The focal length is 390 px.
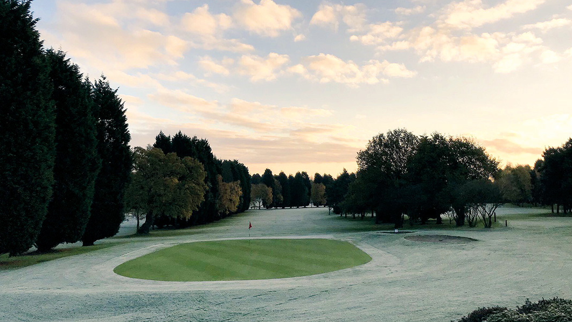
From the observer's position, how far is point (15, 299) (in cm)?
1688

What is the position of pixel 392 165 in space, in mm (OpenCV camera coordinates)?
(16311, 658, 59141)

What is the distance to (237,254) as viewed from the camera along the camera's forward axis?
29.1 metres

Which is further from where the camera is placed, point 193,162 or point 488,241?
point 193,162

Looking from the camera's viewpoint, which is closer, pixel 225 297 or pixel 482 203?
pixel 225 297

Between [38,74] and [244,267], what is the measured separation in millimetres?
20016

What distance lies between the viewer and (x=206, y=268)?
24.1 meters

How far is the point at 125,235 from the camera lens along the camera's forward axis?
198ft

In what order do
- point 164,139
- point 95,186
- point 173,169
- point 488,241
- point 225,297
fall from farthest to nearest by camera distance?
point 164,139, point 173,169, point 95,186, point 488,241, point 225,297

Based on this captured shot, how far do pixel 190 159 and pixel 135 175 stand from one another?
827 cm

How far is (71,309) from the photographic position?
1571cm

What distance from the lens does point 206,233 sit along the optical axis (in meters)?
56.3

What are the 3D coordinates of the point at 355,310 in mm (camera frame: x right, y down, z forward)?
(2559, 5464, 14197)

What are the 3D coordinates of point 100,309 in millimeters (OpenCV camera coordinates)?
(-7328, 5877, 15582)

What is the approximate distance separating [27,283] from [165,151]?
52.4m

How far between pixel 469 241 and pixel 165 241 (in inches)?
1196

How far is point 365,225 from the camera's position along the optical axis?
2698 inches

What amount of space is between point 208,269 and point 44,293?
28.4 ft

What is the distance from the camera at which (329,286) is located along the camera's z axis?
60.6 feet

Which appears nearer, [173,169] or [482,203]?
[482,203]

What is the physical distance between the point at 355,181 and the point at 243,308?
5176 centimetres

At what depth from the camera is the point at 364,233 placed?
149 feet

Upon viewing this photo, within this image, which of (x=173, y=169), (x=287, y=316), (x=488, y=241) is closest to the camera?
(x=287, y=316)
